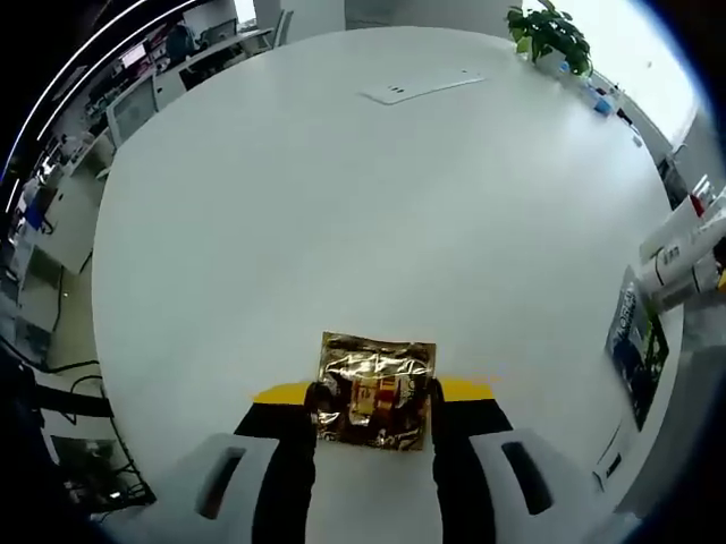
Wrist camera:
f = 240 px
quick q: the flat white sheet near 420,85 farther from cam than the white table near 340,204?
yes
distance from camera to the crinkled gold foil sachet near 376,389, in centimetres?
12.3
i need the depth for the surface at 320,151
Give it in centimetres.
20.6
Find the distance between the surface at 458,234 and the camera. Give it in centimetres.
16.6
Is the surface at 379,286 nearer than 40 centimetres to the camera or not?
yes
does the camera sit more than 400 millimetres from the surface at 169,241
no
